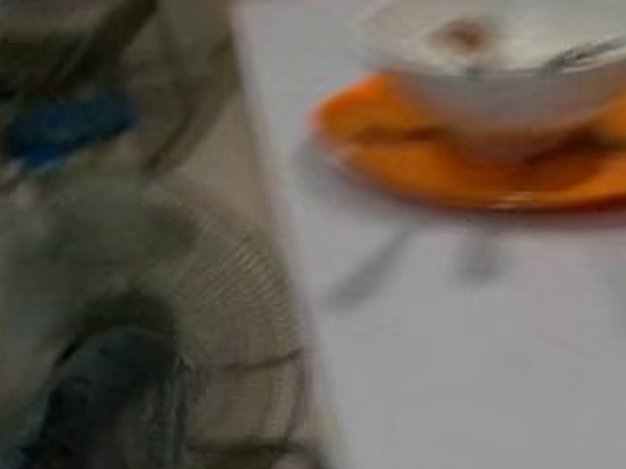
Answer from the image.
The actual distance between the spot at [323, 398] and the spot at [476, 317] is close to 72 mm.
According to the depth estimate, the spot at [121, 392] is 85 mm from the camera.
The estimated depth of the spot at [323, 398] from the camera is 296 mm.
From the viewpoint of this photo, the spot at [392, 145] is 444 mm away.
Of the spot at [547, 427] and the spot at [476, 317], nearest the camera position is the spot at [547, 427].
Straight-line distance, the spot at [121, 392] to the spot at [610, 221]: 322 mm.
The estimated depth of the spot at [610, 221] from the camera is 366 mm.
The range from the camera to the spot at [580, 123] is 392 mm.
